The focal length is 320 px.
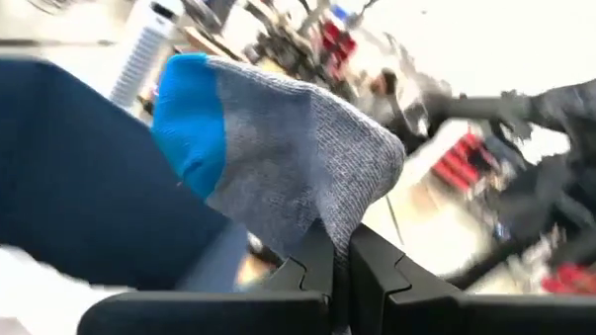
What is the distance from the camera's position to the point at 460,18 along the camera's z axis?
129.02 inches

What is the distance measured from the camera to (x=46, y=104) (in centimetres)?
33.4

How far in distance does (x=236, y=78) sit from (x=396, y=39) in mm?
3805

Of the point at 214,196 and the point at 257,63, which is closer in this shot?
the point at 214,196

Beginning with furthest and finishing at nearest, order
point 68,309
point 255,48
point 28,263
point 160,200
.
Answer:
1. point 255,48
2. point 160,200
3. point 28,263
4. point 68,309

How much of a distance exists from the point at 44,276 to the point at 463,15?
12.871 feet

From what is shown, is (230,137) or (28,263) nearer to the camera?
(230,137)

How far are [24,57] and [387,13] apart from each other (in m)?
3.705

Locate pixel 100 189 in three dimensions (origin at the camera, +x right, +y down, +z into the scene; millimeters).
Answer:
(-221, 24, 359)

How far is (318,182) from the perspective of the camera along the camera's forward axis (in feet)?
0.323

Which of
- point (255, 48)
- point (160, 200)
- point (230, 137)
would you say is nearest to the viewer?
point (230, 137)

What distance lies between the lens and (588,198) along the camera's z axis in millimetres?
255

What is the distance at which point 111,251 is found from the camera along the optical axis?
377mm

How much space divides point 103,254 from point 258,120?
36.8 cm

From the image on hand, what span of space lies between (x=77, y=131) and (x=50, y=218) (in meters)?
0.114

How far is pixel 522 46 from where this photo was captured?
122.61 inches

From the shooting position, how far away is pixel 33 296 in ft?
0.696

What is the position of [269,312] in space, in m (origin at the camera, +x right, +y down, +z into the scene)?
(-0.003, 0.016, 0.035)

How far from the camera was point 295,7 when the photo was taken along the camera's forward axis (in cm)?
304.6

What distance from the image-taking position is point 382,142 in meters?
0.086

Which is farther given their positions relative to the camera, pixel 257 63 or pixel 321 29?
pixel 321 29

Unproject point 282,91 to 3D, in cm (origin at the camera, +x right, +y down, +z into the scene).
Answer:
(-0.5, -2.4, 10.0)

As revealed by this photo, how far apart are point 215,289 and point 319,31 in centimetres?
315.5
